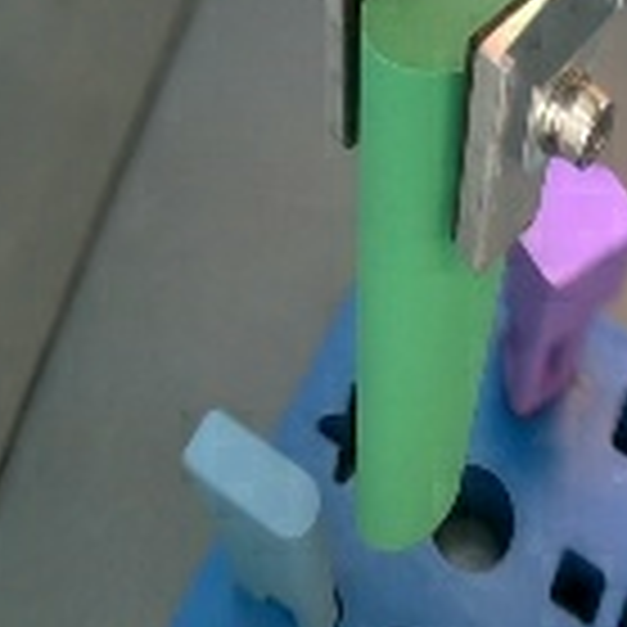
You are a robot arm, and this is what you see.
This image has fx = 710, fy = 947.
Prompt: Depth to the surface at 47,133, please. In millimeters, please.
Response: 500 mm

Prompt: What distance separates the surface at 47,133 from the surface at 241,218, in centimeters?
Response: 13.7 cm

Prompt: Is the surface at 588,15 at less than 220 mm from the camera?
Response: Yes

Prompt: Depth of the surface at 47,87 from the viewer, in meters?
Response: 0.507 m

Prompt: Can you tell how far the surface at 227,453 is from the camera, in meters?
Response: 0.265 m

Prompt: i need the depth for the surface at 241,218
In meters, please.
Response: 0.511 m

